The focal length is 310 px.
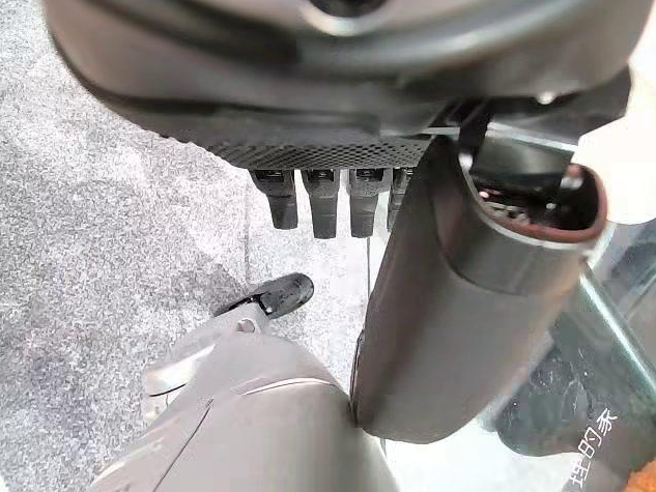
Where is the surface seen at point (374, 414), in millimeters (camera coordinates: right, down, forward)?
(13, 48, 87)

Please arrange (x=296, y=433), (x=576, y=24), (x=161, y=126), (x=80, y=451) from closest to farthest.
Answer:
(x=576, y=24), (x=161, y=126), (x=296, y=433), (x=80, y=451)

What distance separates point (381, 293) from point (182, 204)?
1.931ft

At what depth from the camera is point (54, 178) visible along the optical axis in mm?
556

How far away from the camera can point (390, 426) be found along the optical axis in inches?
3.40

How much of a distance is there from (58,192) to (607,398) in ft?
2.71

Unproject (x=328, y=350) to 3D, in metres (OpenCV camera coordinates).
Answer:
(0.000, 0.203, 0.599)

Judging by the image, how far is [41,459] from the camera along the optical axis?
19.02 inches

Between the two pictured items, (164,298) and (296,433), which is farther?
(164,298)

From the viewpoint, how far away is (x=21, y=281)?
0.52 meters

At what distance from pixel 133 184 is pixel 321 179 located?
555 mm

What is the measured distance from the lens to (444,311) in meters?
0.06

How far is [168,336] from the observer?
1.790 feet

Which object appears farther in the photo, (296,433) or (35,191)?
(35,191)

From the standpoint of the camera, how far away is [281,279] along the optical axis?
0.60 metres

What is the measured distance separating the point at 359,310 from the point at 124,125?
21.44 inches

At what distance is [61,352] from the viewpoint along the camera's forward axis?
1.686ft

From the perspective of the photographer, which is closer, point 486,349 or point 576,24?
point 576,24

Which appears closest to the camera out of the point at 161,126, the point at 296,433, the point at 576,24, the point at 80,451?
the point at 576,24

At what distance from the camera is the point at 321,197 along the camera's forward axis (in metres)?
0.17

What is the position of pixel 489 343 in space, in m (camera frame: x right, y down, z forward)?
(0.033, 0.020, 0.061)

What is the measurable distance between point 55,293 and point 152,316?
0.15 meters

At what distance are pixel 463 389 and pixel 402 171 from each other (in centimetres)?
7.9
